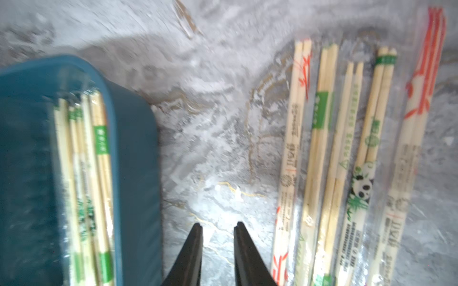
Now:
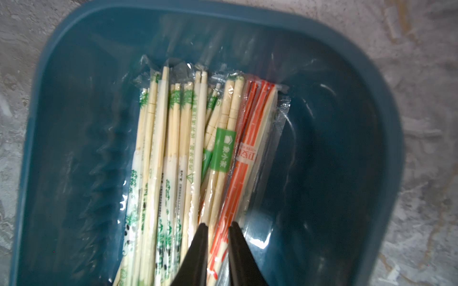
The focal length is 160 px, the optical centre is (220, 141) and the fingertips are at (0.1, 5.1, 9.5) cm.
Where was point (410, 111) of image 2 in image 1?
[212, 78]
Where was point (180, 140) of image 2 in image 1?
[79, 142]
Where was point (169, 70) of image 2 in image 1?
[65, 100]
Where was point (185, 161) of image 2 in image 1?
[84, 155]
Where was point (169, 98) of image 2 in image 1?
[68, 117]
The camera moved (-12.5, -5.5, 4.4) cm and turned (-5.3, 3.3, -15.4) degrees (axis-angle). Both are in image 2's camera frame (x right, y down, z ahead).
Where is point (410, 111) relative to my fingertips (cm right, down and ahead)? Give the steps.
In image 1: (212, 78)
Lens distortion: small
With the camera's turn undone = (212, 78) rotated by (5.3, -3.3, 15.4) degrees = (222, 59)
Shift in x = 222 - 410 = -188 px
Pixels from centre = 222 - 220 = 2 px
Depth = (focal length × move right - pixels from centre × move ahead) / shift = (160 × (-12.5) - 2 × 4.4) / (-188) = (-2000 - 8.8) / (-188) = -2008.8 / (-188) = 10.7 cm
Right of the camera ≈ 12.7 cm
Down from the camera ≈ -1.8 cm
Offset = (right, down, depth) - fingertips = (12.7, -1.8, 10.7) - (0.1, 5.1, 9.5) = (12.6, -6.9, 1.2) cm
Would the fingertips close on that exact spot? no
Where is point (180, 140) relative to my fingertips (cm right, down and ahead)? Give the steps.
In image 1: (79, 142)
Lens distortion: small
With the camera's turn undone = (79, 142) rotated by (5.3, -3.3, 15.4) degrees = (67, 85)
Shift in x = 67 - 180 = -113 px
Pixels from centre = 67 - 220 = -153 px
Depth = (focal length × move right - pixels from centre × move ahead) / shift = (160 × (-12.5) - (-153) × 4.4) / (-113) = (-2000 - (-673.2)) / (-113) = -1326.8 / (-113) = 11.7 cm
Right of the camera = (x - centre x) × depth / focal length = (180 - 220) × 11.7 / 160 = -2.9 cm
Down from the camera = (y - centre y) × depth / focal length = (140 - 141) × 11.7 / 160 = -0.1 cm
Offset = (right, down, depth) - fingertips = (-2.9, -0.1, 11.7) - (0.1, 5.1, 9.5) = (-3.0, -5.2, 2.2) cm
Would the fingertips close on that exact spot? no
